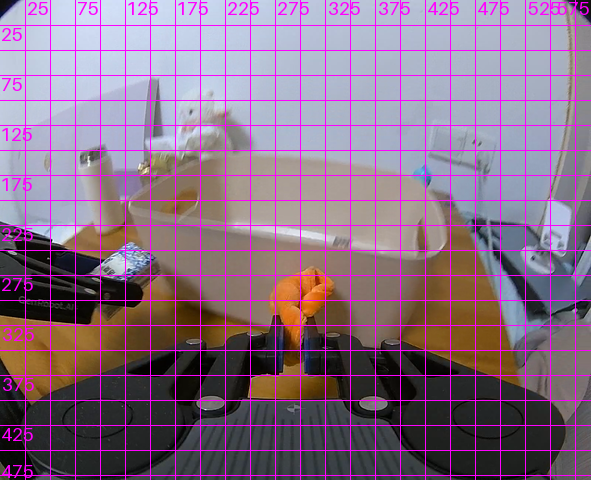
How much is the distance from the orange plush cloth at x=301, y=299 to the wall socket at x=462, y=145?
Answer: 0.636 meters
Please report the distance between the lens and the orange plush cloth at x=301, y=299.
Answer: 0.142 meters
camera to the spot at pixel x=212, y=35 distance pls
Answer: 0.541 meters
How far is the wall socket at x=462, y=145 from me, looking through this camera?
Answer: 0.533 meters
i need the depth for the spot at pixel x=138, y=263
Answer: 0.191 meters
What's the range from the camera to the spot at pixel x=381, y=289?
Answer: 0.187 meters
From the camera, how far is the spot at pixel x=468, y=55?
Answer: 0.404 meters
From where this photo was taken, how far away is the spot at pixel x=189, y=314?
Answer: 0.280 meters
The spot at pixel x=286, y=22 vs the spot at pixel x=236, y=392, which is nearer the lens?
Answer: The spot at pixel x=236, y=392
